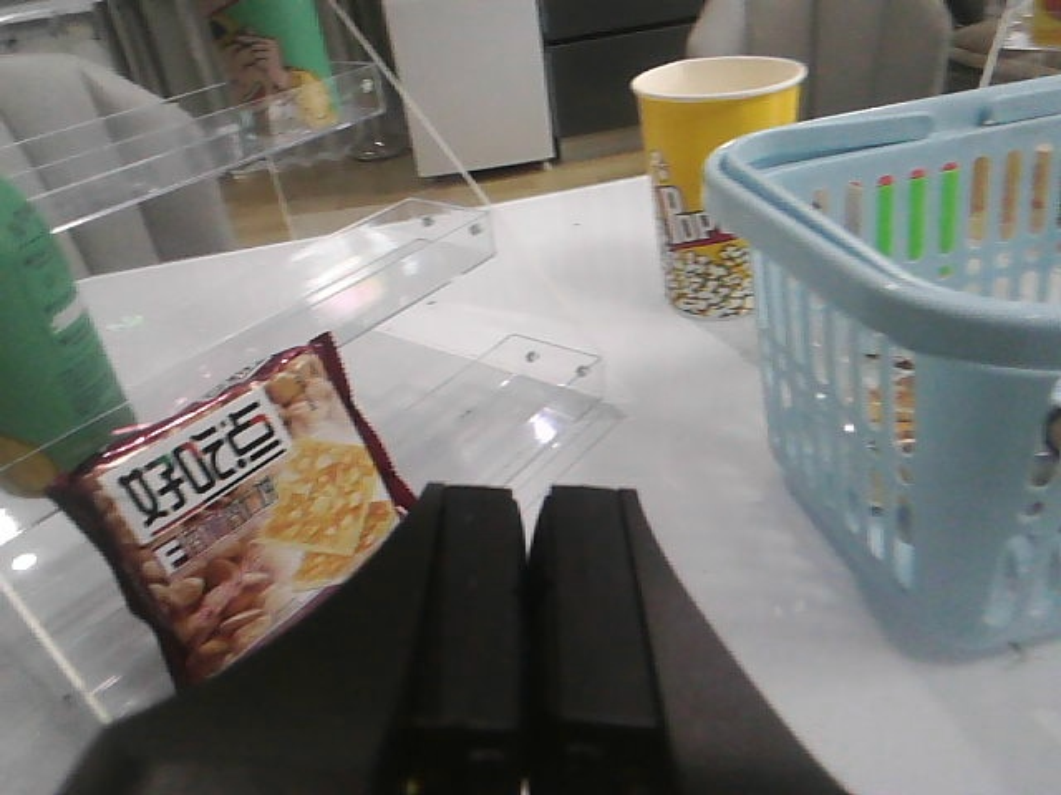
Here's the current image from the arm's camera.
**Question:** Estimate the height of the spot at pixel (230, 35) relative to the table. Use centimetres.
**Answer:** 25 cm

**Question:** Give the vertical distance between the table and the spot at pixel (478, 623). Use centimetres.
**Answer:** 24 cm

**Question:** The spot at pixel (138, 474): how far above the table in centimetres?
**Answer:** 11 cm

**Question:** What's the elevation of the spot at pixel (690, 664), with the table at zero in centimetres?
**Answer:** 24 cm

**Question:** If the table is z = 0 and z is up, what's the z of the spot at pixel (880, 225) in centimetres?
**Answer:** 13 cm

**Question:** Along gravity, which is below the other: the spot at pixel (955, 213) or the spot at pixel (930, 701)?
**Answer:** the spot at pixel (930, 701)

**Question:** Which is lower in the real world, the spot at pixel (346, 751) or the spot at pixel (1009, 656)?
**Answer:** the spot at pixel (1009, 656)

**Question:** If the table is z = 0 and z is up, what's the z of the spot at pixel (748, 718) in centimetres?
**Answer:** 24 cm

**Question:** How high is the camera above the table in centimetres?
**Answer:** 31 cm

